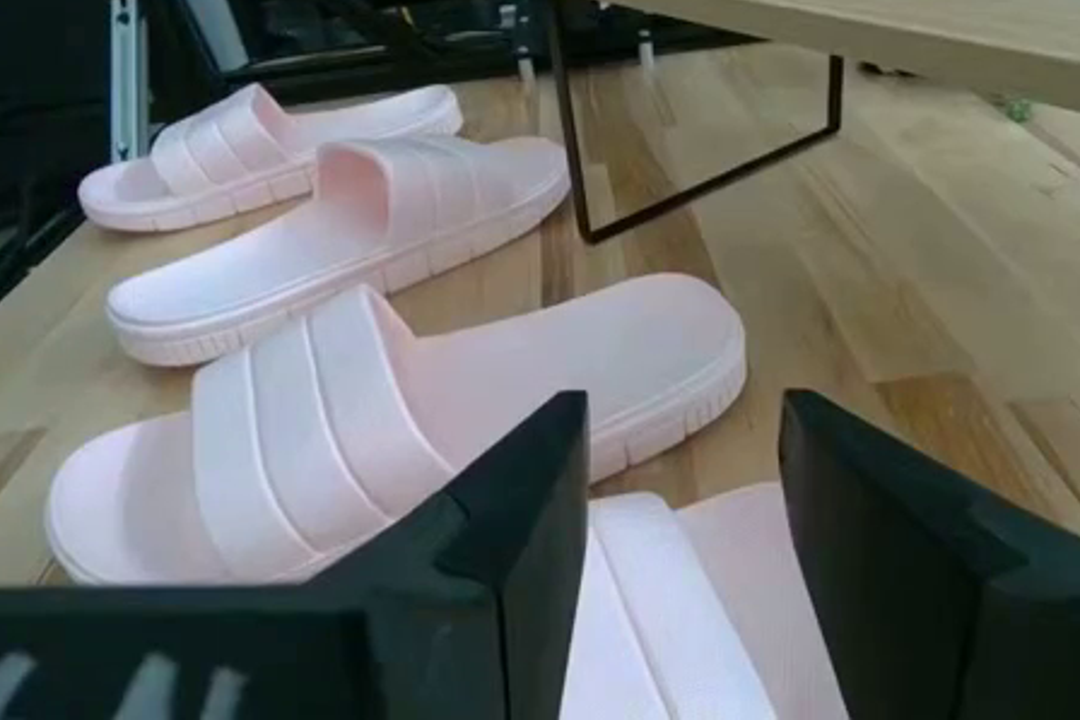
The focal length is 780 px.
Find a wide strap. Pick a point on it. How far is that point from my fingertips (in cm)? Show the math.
Where the fingertips would meet: pixel (697, 420), depth ≈ 10.9 cm
Wide strap: pixel (319, 465), depth ≈ 23.9 cm
Forward = object depth − fingertip depth = 23.9 − 10.9 = 13.0 cm
Right of the fingertips ≈ -10.3 cm
Down from the fingertips ≈ 3.6 cm
Distance = √(forward² + right² + down²) = √(13.0² + (-10.3)² + 3.6²) = 17.0 cm
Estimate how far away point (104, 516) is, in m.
0.260
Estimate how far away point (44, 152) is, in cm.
65.1
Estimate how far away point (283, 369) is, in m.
0.269
